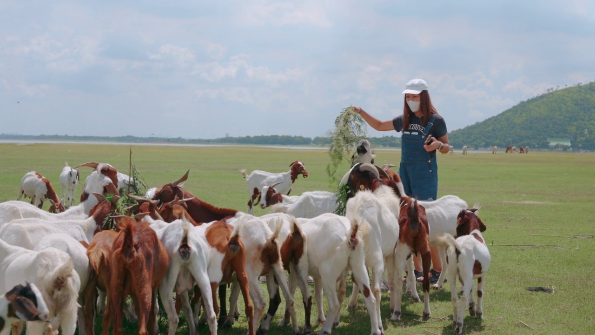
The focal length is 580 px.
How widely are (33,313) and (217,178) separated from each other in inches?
1111

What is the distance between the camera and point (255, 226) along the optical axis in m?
7.44

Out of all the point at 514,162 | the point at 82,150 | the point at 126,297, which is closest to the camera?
the point at 126,297

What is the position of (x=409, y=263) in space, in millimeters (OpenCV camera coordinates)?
(1803, 1534, 9375)

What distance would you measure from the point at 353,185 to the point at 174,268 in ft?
12.6

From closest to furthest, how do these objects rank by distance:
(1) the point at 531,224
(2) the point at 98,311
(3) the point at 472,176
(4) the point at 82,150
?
(2) the point at 98,311 < (1) the point at 531,224 < (3) the point at 472,176 < (4) the point at 82,150

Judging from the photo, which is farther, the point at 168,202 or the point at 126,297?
the point at 168,202

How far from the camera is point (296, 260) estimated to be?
7613mm

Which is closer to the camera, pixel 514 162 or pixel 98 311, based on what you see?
pixel 98 311

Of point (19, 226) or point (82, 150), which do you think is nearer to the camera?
point (19, 226)

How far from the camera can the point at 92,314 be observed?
6688 millimetres

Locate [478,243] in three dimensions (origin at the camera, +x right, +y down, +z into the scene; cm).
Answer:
(249, 105, 805)

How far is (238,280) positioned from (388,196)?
2.93 metres

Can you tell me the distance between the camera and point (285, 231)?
772 centimetres

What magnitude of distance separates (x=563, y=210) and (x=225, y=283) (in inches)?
664

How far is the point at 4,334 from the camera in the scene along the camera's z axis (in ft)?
19.5

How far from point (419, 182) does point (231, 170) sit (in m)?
30.9

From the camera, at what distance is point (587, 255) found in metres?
12.7

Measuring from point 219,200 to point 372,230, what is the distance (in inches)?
569

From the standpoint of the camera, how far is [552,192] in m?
27.8

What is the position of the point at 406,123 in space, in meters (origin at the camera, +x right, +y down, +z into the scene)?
(1.82, -0.74, 9.79)

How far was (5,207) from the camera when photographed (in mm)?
8781

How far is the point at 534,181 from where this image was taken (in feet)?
115
